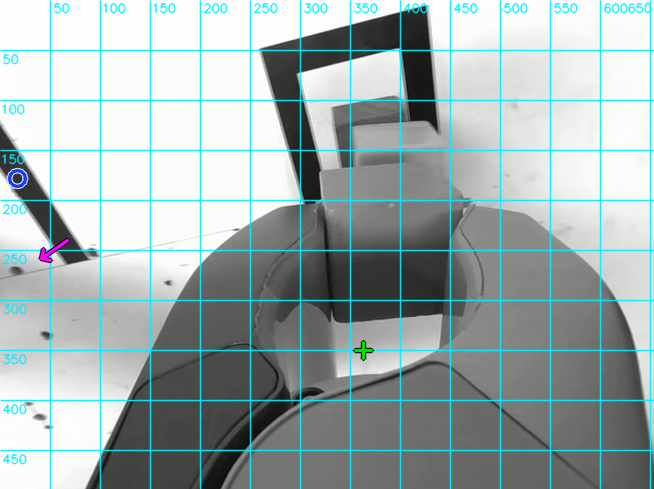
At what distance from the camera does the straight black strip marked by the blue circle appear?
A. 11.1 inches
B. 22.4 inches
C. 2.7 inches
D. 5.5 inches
A. 11.1 inches
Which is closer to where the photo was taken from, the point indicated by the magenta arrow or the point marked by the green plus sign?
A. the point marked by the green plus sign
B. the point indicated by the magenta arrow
B. the point indicated by the magenta arrow
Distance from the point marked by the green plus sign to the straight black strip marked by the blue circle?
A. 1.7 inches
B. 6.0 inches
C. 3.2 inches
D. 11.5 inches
D. 11.5 inches
